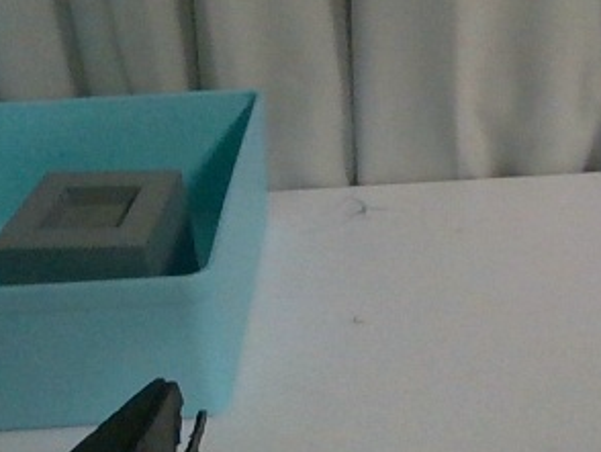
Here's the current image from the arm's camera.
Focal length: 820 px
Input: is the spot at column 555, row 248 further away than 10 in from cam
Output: Yes
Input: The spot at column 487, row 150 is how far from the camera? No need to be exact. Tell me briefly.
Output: 27 in.
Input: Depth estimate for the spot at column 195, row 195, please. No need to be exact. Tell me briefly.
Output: Approximately 26 in.
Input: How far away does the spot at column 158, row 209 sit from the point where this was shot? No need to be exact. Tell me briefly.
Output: Approximately 20 in.
